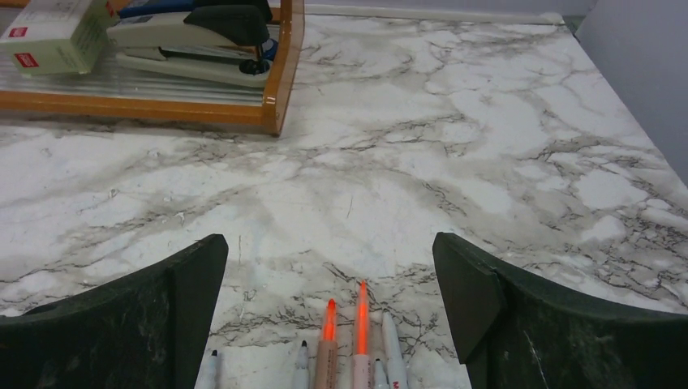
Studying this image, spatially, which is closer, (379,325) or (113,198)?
(379,325)

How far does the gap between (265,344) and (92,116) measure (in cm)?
26.2

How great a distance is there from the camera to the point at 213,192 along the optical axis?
26.5 cm

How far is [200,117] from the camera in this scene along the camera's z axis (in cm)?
28.5

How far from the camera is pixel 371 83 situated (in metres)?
0.357

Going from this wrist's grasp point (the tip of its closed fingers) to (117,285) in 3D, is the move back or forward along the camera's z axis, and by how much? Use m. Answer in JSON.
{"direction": "back", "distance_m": 0.059}

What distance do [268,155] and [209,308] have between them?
0.585 ft

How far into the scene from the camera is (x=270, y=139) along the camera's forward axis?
0.988 feet

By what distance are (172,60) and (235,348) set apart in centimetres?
26.5

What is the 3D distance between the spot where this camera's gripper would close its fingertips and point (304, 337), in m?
0.086

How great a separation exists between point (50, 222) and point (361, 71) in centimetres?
29.6

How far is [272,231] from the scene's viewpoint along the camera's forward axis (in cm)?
24.7

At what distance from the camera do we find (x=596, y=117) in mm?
339

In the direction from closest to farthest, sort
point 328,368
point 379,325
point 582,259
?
point 328,368 → point 379,325 → point 582,259

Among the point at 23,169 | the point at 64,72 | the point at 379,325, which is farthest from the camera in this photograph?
the point at 64,72

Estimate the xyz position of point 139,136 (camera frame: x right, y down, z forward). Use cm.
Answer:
(-17.6, -5.1, 29.7)

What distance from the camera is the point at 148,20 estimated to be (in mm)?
303

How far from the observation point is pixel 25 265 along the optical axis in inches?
8.79

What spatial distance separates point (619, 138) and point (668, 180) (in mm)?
52

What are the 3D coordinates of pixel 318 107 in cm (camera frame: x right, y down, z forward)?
(-2.6, -8.4, 33.0)

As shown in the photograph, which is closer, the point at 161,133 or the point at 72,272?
the point at 72,272

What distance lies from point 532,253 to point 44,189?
0.360 meters

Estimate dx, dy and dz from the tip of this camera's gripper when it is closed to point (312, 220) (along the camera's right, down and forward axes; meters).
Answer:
(-0.017, -0.001, 0.104)

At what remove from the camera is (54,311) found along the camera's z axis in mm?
71

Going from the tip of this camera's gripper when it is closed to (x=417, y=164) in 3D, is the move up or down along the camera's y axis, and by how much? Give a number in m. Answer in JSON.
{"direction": "up", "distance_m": 0.045}

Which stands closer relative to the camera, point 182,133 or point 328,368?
point 328,368

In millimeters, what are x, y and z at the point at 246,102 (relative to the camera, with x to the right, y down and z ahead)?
(-91, -85, 318)
